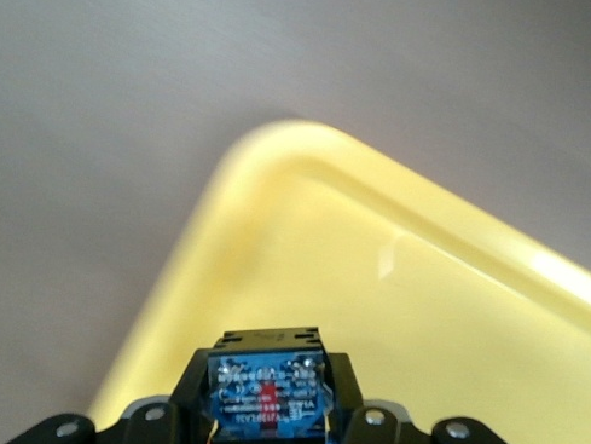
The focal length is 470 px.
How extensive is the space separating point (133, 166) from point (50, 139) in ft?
0.14

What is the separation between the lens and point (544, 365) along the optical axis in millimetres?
225

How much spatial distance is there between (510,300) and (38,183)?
237mm

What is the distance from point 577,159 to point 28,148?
0.26 metres

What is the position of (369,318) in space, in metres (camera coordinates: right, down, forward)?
(0.036, 0.047, 0.228)

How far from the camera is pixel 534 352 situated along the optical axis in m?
0.22

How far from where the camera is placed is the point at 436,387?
231mm

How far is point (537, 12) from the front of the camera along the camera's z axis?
7.99 inches

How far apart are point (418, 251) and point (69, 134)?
177mm

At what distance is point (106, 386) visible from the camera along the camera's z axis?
0.801ft

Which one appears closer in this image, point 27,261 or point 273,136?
point 273,136

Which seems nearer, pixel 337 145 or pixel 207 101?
pixel 337 145

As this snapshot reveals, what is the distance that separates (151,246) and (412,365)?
14.1cm

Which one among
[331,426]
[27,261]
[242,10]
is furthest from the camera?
[27,261]

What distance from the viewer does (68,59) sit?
222 millimetres

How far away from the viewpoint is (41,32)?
22.1 cm

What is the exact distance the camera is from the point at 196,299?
0.687ft

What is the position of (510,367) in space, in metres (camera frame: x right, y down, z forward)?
(0.105, 0.071, 0.226)

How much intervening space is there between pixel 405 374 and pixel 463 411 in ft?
0.11

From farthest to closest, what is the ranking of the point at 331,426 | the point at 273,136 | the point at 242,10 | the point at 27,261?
1. the point at 27,261
2. the point at 242,10
3. the point at 273,136
4. the point at 331,426

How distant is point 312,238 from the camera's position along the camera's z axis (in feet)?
0.74

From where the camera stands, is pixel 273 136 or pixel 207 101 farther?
pixel 207 101

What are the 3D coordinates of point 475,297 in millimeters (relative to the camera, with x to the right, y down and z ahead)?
(86, 36, 222)
